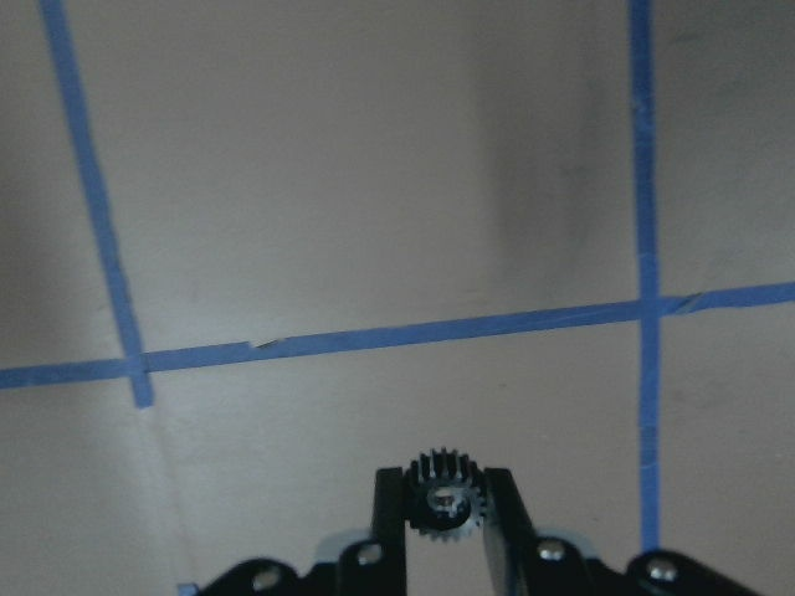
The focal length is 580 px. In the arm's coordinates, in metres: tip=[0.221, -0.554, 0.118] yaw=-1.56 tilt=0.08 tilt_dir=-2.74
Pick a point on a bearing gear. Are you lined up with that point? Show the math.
Bearing gear: at (445, 499)
Spot straight below the gripper: (416, 370)
Error right in the image ≈ -0.001 m
Error up in the image ≈ 0.012 m (measured in the arm's xy plane; from this camera angle, the point appears below the landing spot)
Image right, in the arm's axes = (cos(yaw), sin(yaw)) = (cos(-1.56), sin(-1.56)) = (0.011, -1.000)
Image up, in the arm's axes = (-sin(yaw), cos(yaw)) = (1.000, 0.011)
Move = error right × image right + error up × image up = -0.001 × (0.011, -1.000) + 0.012 × (1.000, 0.011) = (0.012, 0.001) m
Goal = tip + move = (0.221, -0.554) + (0.012, 0.001) = (0.233, -0.553) m
Length of the move = √(0.012² + 0.001²) = 0.012 m
Lined up (within 0.02 m)? 0.012 < 0.02, so yes
